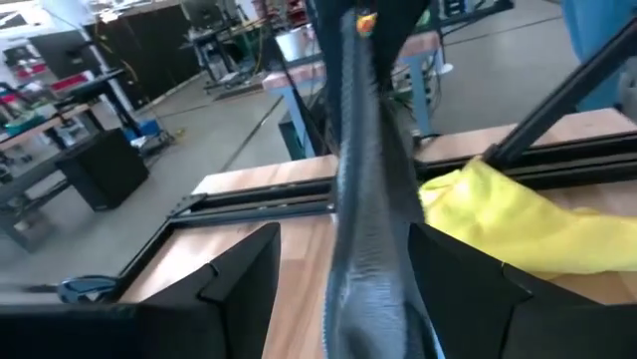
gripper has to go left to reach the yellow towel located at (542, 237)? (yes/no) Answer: no
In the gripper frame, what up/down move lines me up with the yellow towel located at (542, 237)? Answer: Down 94mm.
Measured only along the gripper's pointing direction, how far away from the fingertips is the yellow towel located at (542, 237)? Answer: Roughly 165mm.
